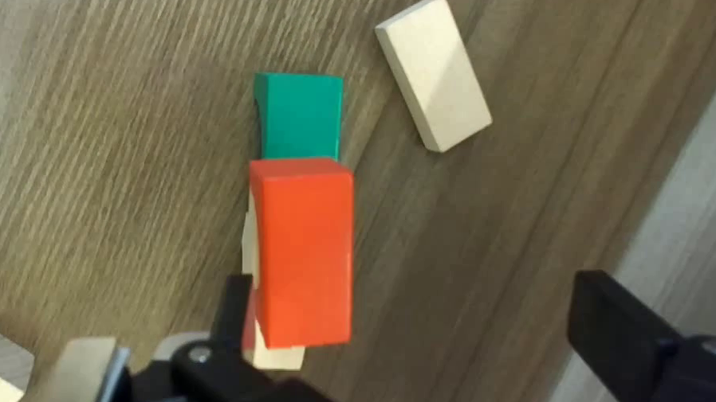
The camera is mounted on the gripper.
To start with the leftmost of the two items in the image, which should the arm pick up, the pale block near <420, 36> or the green block near <300, 99>?
[a] the green block
[b] the pale block
a
Which way could the pale block near <420, 36> slide in the image and risk hitting the green block near <300, 99>, left or right?
[a] right
[b] left
b
